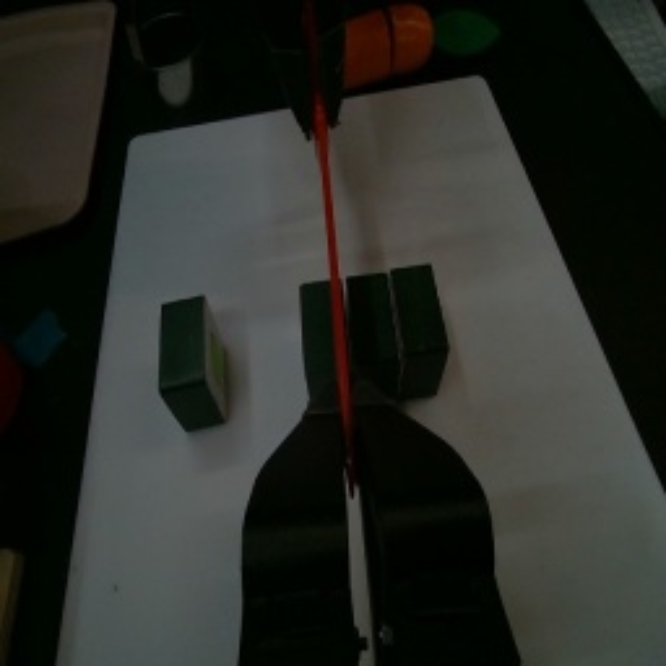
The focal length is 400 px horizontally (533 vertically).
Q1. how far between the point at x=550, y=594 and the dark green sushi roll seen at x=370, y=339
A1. 0.104 metres

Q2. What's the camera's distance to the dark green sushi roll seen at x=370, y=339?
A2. 0.171 metres

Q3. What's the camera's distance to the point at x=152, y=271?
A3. 0.248 metres

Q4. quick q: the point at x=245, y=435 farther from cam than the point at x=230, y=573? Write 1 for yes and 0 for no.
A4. 1

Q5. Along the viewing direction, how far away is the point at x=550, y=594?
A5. 0.157 metres

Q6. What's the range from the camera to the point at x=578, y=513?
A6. 0.168 metres

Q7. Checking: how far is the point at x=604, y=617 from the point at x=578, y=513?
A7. 0.029 metres

